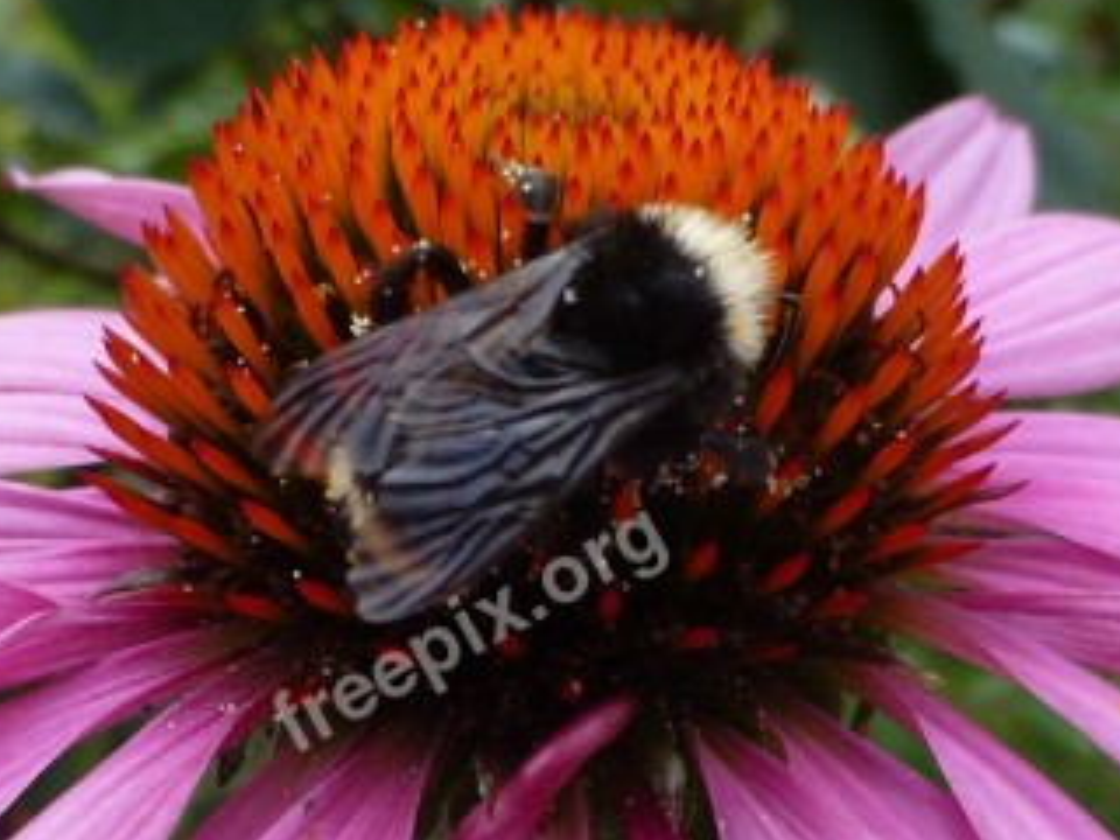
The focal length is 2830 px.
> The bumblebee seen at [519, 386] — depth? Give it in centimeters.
10.1
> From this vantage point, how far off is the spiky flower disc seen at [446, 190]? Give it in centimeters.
11.2
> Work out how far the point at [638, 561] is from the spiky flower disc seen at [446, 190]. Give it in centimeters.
1.9
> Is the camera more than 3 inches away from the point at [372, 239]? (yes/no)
Yes.
